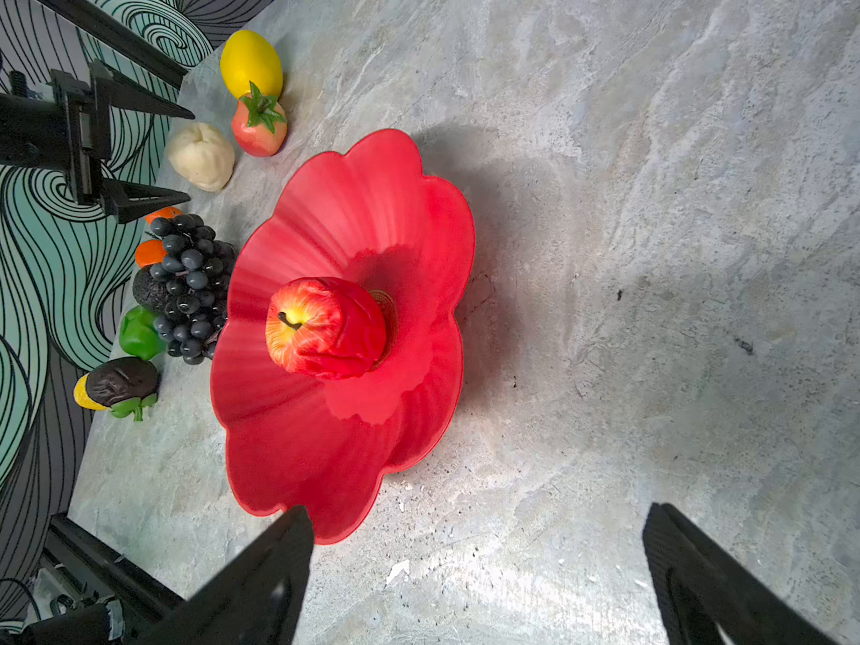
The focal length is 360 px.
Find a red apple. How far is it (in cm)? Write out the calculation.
Pixel: (324, 323)
Edge pixels: (326, 277), (326, 378)
Apparent size = 378 - 277 = 101 px
Real size ~ 6.2 cm
Distance = focal length * real size / apparent size = 360 * 6.2 / 101 = 22.1 cm
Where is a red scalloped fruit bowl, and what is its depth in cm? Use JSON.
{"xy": [367, 222], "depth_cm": 29.7}
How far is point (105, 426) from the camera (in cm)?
51.5
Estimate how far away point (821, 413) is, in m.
0.15
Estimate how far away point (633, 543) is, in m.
0.17
